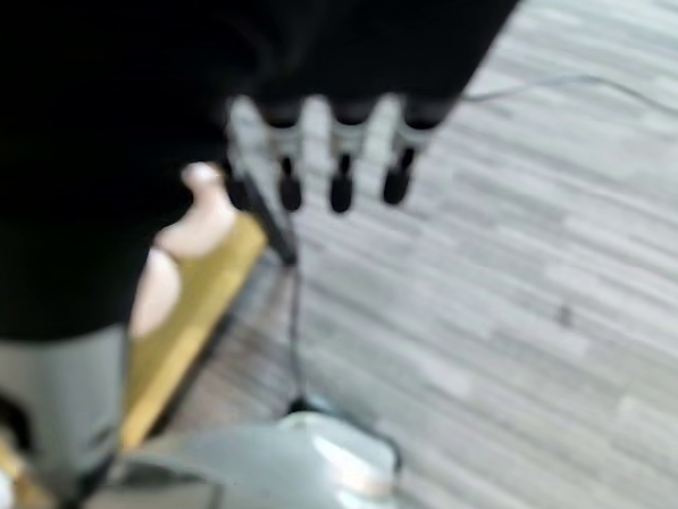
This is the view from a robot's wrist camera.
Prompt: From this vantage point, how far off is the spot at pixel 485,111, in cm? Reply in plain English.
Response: The distance between the lens and the spot at pixel 485,111 is 78.7 centimetres.

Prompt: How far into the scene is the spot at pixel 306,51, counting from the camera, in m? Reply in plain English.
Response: The spot at pixel 306,51 appears at a camera distance of 0.070 metres.

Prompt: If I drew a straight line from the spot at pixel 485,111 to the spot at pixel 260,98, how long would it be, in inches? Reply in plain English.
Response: The spot at pixel 485,111 and the spot at pixel 260,98 sit about 31.8 inches from each other.

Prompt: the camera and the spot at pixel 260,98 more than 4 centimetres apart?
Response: Yep.

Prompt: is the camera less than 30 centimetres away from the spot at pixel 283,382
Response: Nope.

